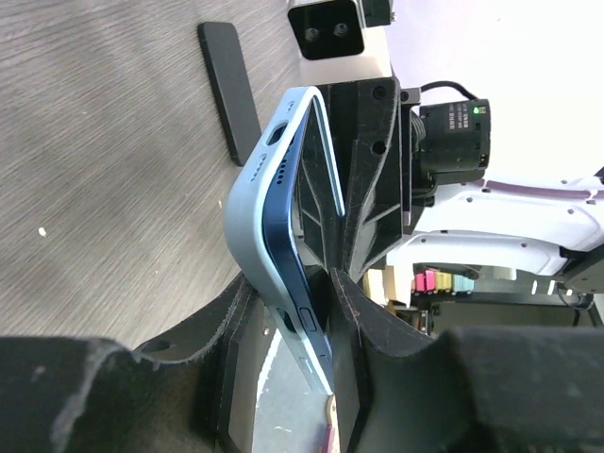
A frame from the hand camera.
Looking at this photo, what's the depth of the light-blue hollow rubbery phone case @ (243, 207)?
10 centimetres
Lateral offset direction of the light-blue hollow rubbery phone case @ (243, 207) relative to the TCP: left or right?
left
